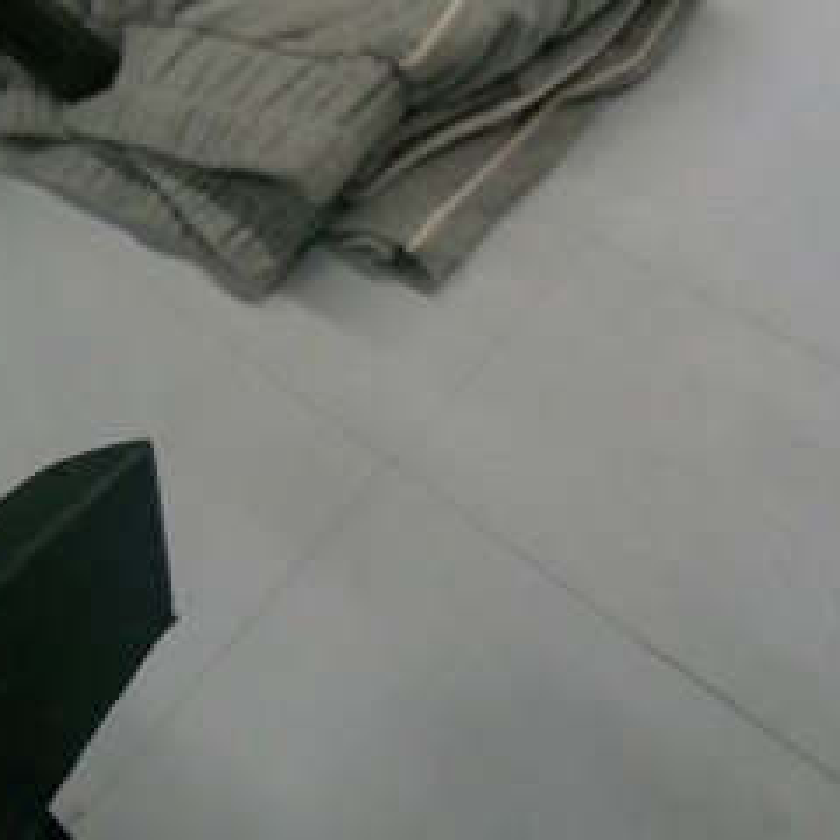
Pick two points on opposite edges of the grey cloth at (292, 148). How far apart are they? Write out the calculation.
Actual span: about 19.0 cm
Endpoints: (1, 148), (565, 148)
Span in pixels = 565 - 1 = 564 px
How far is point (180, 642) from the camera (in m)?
0.180
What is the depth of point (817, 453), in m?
0.189
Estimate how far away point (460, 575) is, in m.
0.182
